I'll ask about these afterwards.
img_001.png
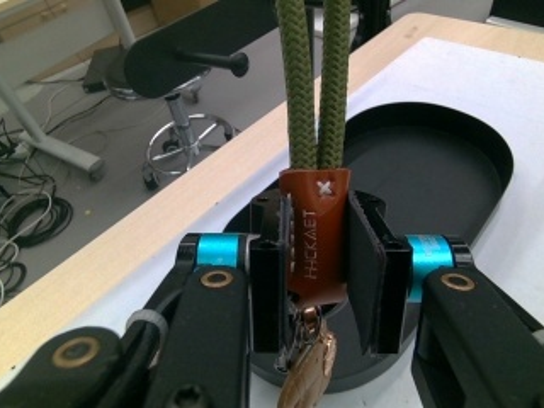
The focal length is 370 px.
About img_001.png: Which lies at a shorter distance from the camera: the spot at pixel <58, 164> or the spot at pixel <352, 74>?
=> The spot at pixel <352, 74> is in front.
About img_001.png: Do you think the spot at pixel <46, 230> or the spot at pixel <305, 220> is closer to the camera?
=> The spot at pixel <305, 220> is closest.
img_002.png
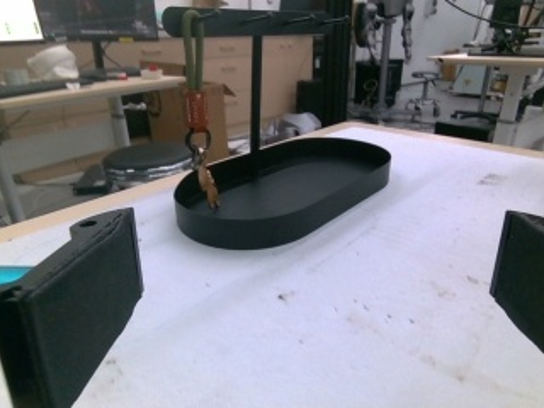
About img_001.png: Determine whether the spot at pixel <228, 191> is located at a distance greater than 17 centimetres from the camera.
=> yes
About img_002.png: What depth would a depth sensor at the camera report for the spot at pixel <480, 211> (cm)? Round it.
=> Roughly 38 centimetres.
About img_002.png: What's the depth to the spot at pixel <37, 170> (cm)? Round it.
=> Roughly 233 centimetres.
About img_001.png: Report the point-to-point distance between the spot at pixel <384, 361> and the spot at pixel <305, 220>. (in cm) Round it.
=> Close to 17 centimetres.
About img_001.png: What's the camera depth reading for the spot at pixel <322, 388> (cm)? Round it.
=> Close to 11 centimetres.
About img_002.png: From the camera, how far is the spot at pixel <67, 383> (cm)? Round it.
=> 6 centimetres from the camera.
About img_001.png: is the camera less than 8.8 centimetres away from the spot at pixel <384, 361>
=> no
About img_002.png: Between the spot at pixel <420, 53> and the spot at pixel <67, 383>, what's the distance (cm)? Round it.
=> About 478 centimetres, straight-line.
